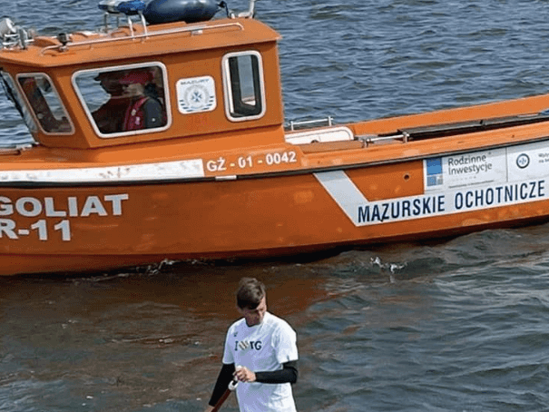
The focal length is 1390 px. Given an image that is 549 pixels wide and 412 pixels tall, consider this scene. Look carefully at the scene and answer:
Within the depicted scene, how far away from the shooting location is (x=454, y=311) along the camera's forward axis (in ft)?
47.7

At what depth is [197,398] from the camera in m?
12.7

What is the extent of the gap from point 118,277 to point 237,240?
143 centimetres

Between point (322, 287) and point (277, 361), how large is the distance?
579cm

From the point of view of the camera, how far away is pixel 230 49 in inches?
599

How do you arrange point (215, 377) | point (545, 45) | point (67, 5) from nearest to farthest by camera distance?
1. point (215, 377)
2. point (545, 45)
3. point (67, 5)

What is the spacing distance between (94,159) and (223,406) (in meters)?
3.90

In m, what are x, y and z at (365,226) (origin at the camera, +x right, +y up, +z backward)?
(1.05, -0.24, -16.00)

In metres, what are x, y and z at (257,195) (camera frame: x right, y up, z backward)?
(-0.19, 0.11, -15.45)

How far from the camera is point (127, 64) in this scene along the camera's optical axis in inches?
594

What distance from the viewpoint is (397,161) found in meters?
15.7

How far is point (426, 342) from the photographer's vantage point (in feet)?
45.2

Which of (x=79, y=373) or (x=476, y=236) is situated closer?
(x=79, y=373)

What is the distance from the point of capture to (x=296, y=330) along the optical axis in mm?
14370

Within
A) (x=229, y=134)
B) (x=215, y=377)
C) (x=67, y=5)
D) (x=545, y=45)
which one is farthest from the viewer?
(x=67, y=5)

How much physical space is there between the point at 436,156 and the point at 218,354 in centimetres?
381

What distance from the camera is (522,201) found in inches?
645

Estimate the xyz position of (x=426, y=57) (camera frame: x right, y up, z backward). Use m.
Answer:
(3.20, 3.11, -29.23)

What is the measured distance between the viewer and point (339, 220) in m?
15.9

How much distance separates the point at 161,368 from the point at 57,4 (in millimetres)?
31593

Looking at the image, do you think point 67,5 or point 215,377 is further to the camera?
point 67,5

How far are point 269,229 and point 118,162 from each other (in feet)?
6.11

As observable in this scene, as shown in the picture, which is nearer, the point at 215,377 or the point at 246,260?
the point at 215,377
